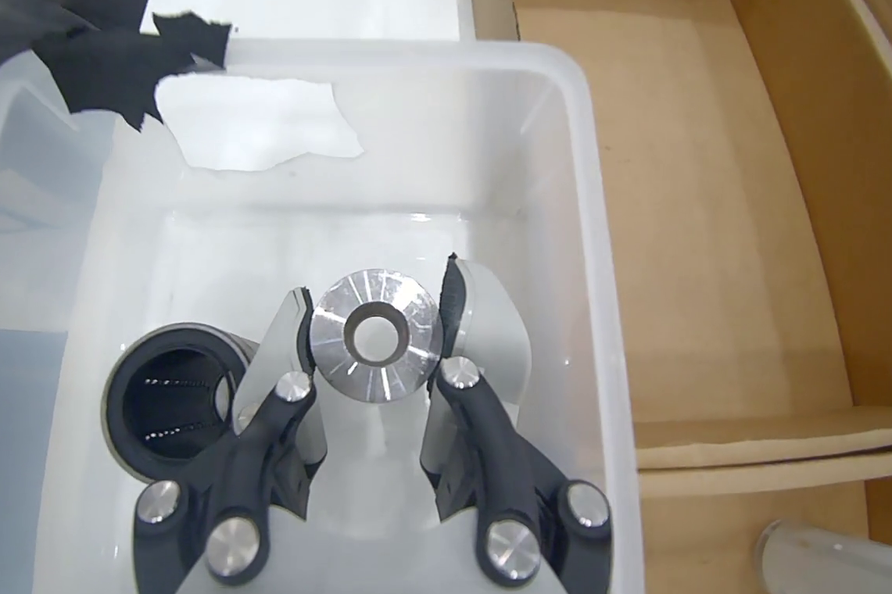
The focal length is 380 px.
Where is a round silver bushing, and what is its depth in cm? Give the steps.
Pixel: (377, 350)
Opposite edges: (364, 402), (387, 269)
Size in pixels = √((387 − 364)² + (402 − 269)²) = 135 px
Physical size ≈ 4.0 cm
Distance = focal length × physical size / size in pixels = 380 × 4.0 / 135 = 11.3 cm
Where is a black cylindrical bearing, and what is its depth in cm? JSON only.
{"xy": [166, 401], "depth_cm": 13.4}
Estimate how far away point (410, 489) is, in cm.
17.5
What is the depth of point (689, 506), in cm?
17.1
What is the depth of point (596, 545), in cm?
6.3
